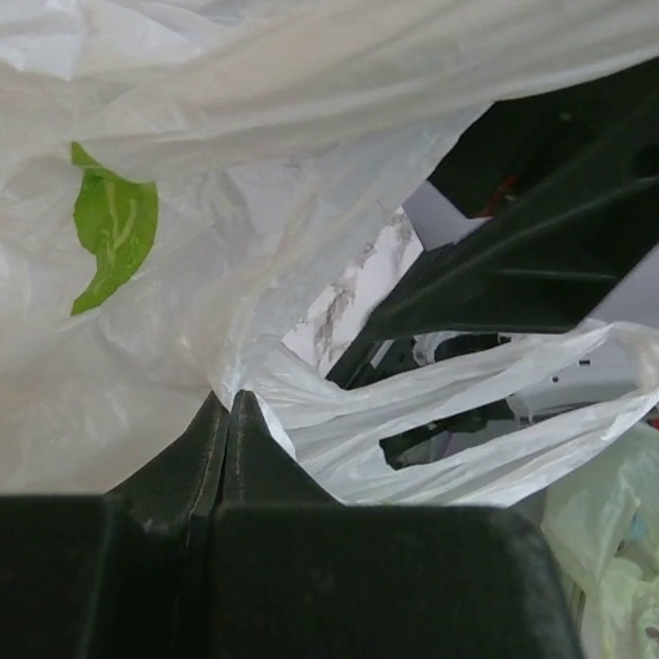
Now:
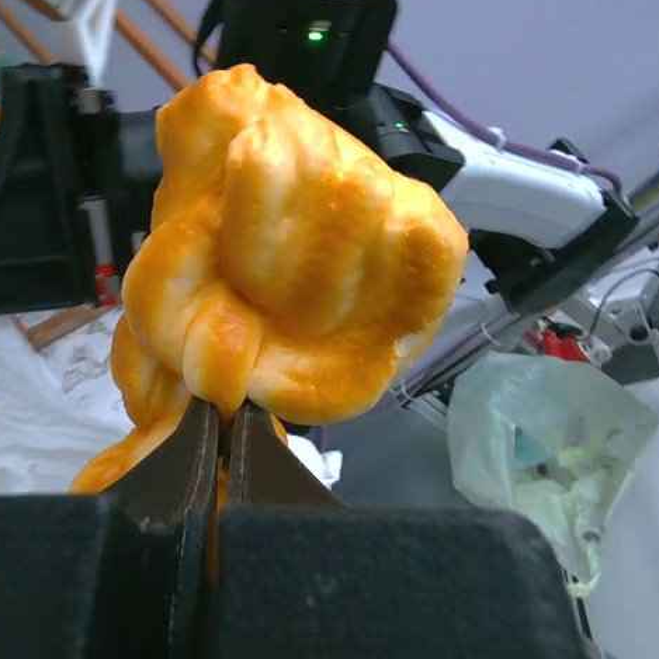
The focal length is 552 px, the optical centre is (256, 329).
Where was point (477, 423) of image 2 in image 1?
[596, 481]
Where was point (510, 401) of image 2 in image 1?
[641, 475]
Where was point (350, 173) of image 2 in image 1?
moved
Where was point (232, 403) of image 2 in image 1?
moved
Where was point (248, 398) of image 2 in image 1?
moved
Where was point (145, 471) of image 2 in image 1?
on the gripper
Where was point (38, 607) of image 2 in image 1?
on the gripper
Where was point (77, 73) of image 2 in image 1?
moved
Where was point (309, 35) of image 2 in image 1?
out of view
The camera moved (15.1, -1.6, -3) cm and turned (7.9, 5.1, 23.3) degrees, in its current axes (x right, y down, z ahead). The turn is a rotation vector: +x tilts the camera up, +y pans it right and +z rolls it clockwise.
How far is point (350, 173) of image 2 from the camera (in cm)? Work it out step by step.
Match in image 1: it moved, so can't triangulate
Estimated depth ≈ 10.9 cm
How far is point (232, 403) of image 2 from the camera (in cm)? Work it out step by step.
Match in image 1: it moved, so can't triangulate
Estimated depth ≈ 12.0 cm
